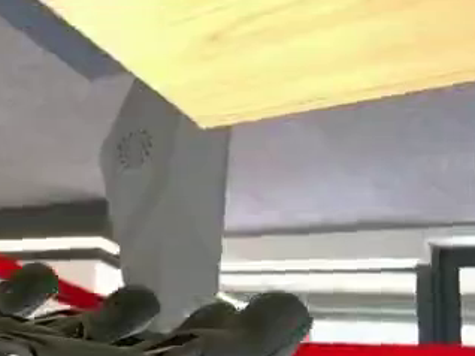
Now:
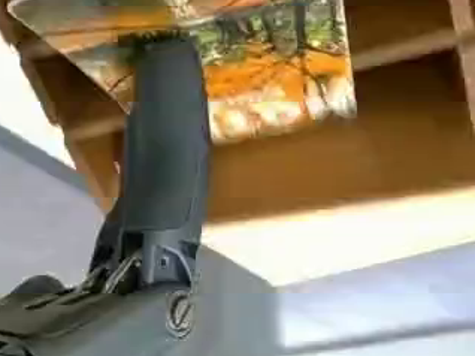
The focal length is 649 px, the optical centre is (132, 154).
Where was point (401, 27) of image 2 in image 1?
out of view
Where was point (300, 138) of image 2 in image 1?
out of view
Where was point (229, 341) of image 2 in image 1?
[173, 201]
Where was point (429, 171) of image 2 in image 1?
out of view
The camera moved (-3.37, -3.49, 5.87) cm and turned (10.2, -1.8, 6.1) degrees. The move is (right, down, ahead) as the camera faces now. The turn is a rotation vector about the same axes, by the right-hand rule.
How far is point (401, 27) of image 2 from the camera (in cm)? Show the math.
Match in image 1: out of view, so can't triangulate
Estimated depth ≈ 14.2 cm
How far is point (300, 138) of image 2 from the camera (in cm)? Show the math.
Match in image 1: out of view, so can't triangulate
Estimated depth ≈ 17.1 cm
